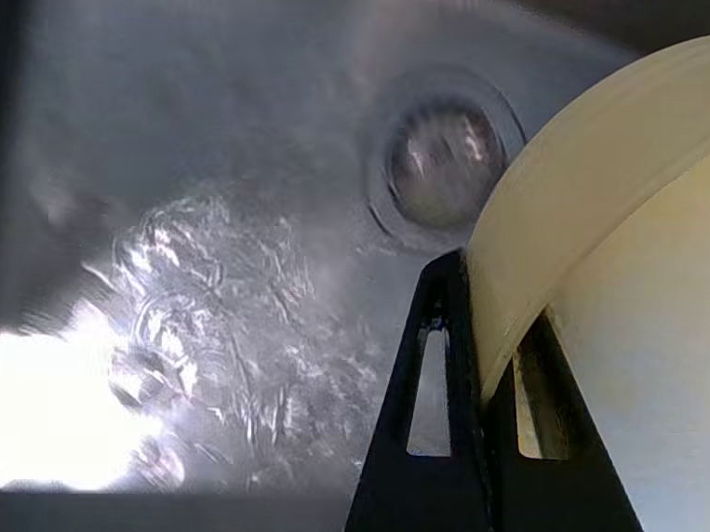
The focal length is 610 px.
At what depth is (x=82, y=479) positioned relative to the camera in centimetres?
31.6

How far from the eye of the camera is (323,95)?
1.088 ft

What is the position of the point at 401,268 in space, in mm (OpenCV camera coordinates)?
(30, 2, 362)

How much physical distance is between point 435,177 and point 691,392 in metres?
0.231

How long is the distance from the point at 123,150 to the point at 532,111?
237 millimetres

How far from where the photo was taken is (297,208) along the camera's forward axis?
33.6 cm

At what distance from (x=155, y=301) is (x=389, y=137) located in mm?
155

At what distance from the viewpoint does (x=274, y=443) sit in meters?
0.347

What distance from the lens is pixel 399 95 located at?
0.345 meters

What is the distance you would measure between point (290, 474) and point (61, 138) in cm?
21.5

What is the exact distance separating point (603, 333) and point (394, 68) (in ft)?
0.770

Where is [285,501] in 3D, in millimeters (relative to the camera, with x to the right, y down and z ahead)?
(-40, 139, 352)

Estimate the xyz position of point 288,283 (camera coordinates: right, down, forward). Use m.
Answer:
(-0.035, 0.010, 0.340)

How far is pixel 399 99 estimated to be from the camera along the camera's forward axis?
345 millimetres

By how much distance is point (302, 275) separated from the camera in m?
0.342

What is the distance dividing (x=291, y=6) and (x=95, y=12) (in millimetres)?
92

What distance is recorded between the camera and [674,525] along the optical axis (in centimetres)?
14.3

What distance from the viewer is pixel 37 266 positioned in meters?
0.295
